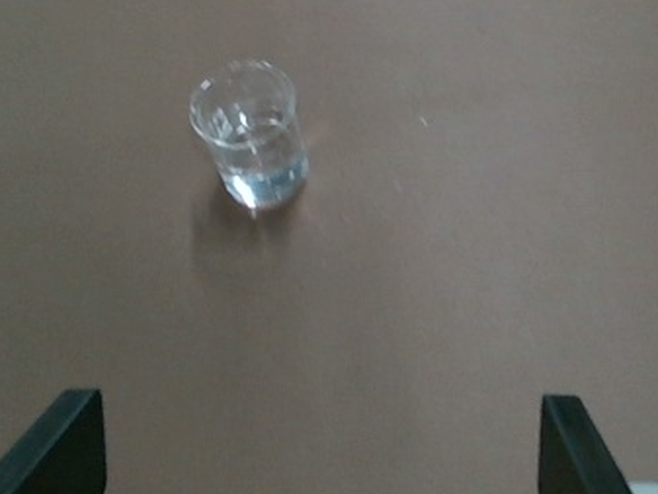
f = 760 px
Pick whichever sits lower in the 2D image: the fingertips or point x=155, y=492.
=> Point x=155, y=492.
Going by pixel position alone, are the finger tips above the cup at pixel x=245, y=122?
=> No.
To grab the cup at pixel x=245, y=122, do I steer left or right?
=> Left.
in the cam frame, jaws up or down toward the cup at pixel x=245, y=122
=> Up.
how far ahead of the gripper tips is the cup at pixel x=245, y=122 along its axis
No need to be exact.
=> 0.25 meters.
